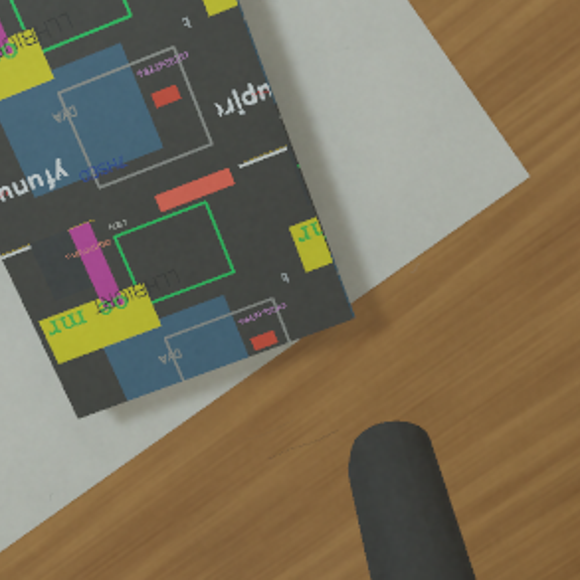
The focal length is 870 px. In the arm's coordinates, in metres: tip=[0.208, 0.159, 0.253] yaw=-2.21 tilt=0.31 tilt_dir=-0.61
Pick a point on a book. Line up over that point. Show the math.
Book: at (127, 153)
Where the gripper would land: (143, 152)
Gap right in the picture: about -0.007 m
Gap up in the picture: about 0.000 m
Picture right, in the arm's axes = (cos(yaw), sin(yaw)) = (cos(-2.21), sin(-2.21)) = (-0.597, -0.803)
Picture up, in the arm's axes = (-sin(yaw), cos(yaw)) = (0.803, -0.597)
Move = gap right * picture right + gap up * picture up = -0.007 * (-0.597, -0.803) + 0.000 * (0.803, -0.597) = (0.004, 0.006) m
Target = tip + move = (0.208, 0.159) + (0.004, 0.006) = (0.212, 0.165) m
Distance to move = sqrt(0.004^2 + 0.006^2) = 0.007 m
Lined up to begin with (within 0.02 m)? 0.007 < 0.02, so yes
